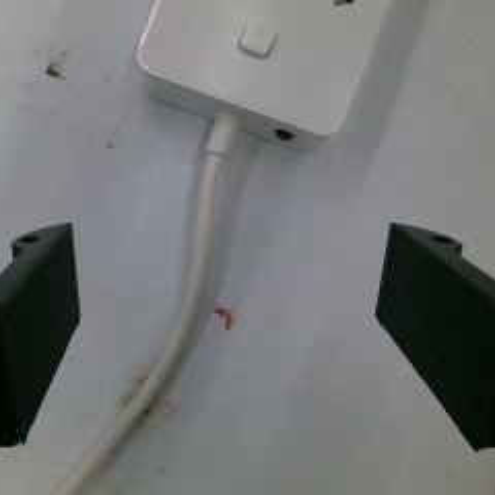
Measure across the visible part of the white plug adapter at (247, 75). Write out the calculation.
True size ≈ 8.4 cm
Endpoints: (145, 75), (359, 75)
Apparent size = 359 - 145 = 214 px
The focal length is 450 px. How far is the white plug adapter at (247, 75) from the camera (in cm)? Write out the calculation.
Depth = focal length · true size / apparent size = 450 · 8.4 / 214 = 17.7 cm
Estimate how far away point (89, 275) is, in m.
0.204
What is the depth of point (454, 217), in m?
0.203
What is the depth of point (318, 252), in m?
0.203
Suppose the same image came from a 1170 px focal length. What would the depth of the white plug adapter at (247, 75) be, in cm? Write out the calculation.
Depth = focal length · true size / apparent size = 1170 · 8.4 / 214 = 45.9 cm
